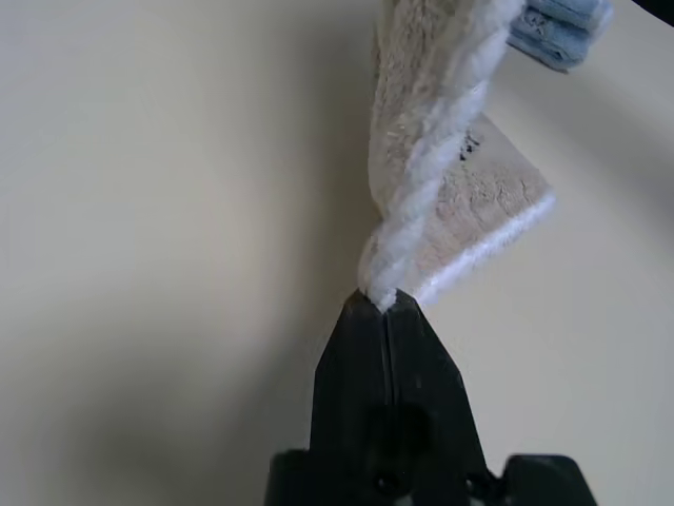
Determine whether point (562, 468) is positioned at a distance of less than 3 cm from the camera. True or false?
false
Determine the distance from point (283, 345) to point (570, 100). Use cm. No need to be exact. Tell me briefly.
Somewhere around 34 cm.
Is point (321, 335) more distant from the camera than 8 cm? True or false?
true
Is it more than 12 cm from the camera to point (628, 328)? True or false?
true
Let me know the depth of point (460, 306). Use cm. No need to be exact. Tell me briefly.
Estimated at 20 cm.
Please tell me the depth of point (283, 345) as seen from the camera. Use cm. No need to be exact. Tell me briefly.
17 cm or so.
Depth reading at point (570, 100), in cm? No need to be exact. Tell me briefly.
Maybe 36 cm.
